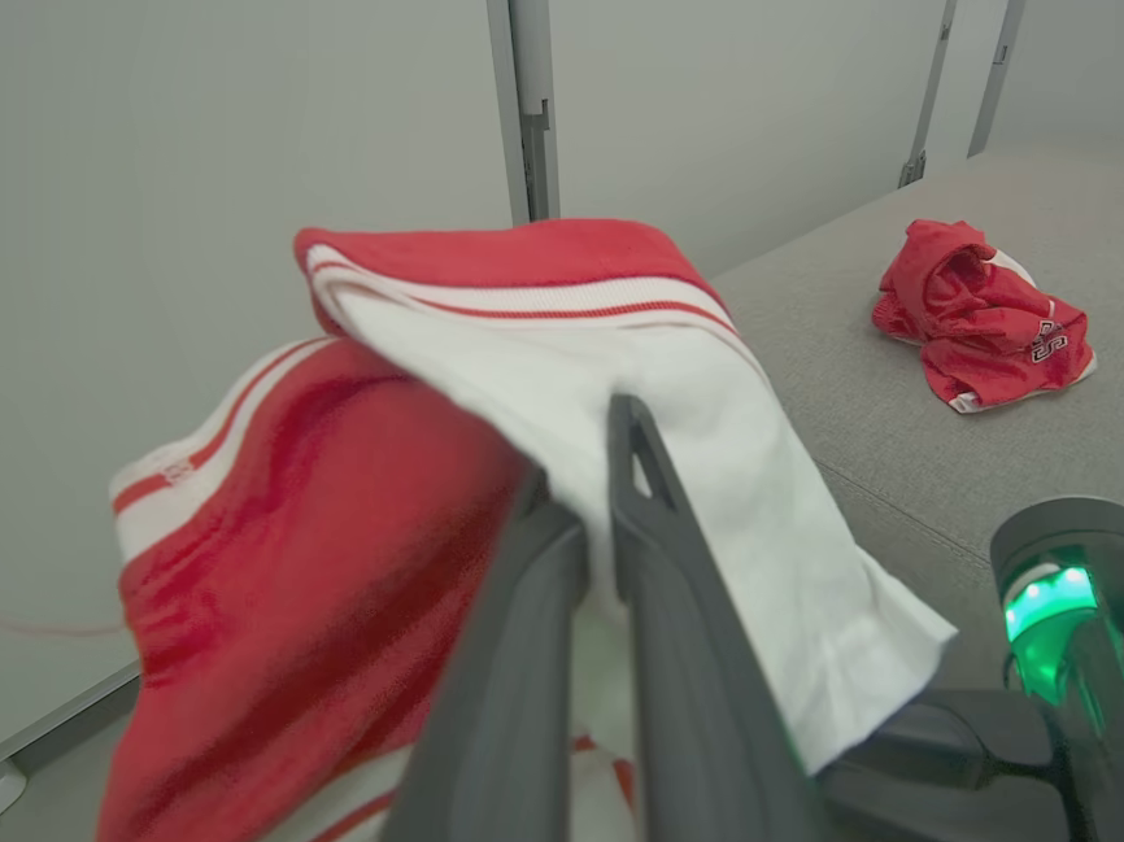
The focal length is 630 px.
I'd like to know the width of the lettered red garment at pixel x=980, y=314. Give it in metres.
approximately 0.150 metres
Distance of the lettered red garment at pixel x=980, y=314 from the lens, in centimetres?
approximately 46.4 centimetres
